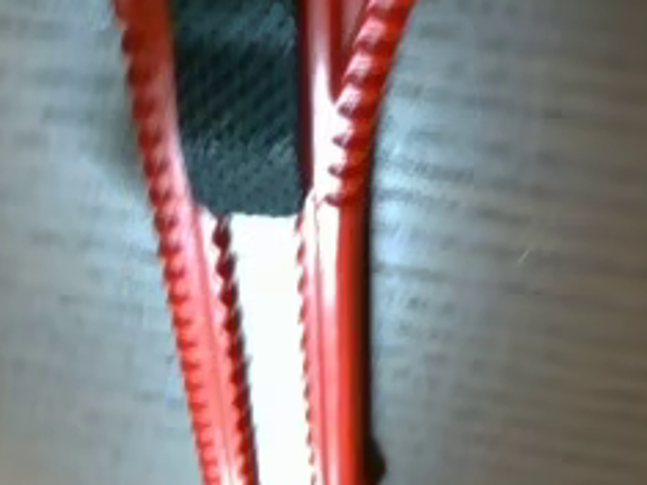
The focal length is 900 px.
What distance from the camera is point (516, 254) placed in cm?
11.6

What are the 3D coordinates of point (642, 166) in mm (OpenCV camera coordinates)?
(39, -9, 105)

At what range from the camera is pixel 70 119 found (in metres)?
0.12

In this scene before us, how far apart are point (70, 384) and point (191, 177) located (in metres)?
0.06

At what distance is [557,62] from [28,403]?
0.10m

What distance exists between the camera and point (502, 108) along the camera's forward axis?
104mm

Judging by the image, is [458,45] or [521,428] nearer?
[458,45]

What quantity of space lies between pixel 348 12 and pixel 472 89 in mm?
20

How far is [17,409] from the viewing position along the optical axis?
0.15 meters

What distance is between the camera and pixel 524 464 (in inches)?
5.55

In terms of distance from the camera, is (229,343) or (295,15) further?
(229,343)

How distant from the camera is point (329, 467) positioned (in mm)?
137

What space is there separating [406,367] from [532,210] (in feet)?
0.11

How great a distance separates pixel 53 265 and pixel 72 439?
0.04m

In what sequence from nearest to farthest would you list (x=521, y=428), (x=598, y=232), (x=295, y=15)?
(x=295, y=15), (x=598, y=232), (x=521, y=428)

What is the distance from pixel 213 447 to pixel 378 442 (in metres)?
0.03

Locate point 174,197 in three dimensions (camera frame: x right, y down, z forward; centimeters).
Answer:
(-1.8, -0.6, 10.9)

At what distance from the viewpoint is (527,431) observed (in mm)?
136

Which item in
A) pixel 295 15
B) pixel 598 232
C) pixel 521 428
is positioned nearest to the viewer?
pixel 295 15

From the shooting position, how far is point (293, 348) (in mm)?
123

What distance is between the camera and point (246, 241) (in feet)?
0.37

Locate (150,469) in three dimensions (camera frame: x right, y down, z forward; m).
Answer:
(-0.029, 0.038, 0.158)

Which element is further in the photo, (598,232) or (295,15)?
(598,232)
